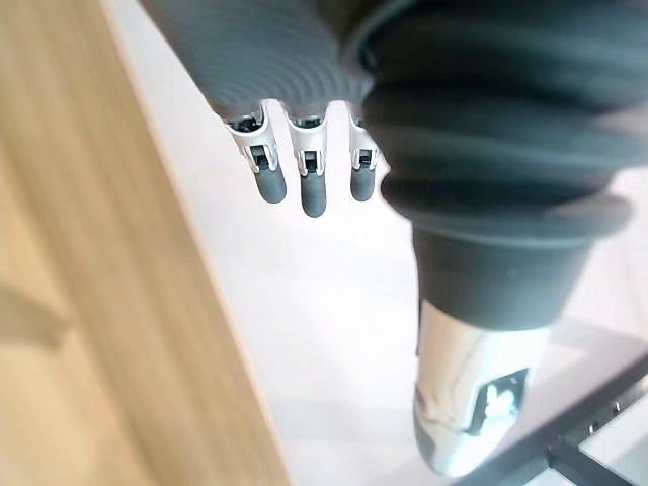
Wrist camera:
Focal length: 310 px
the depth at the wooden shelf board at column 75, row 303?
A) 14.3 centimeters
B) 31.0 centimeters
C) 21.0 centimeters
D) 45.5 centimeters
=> A
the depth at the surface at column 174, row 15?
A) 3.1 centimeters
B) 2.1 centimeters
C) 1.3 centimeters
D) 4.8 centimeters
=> D
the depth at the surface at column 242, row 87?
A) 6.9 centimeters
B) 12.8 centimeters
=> A
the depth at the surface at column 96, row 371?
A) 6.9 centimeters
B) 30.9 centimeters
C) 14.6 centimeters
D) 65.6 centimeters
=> C
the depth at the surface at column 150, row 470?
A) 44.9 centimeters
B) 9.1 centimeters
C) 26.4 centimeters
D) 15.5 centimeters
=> D
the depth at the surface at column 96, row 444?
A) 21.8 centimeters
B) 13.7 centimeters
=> B
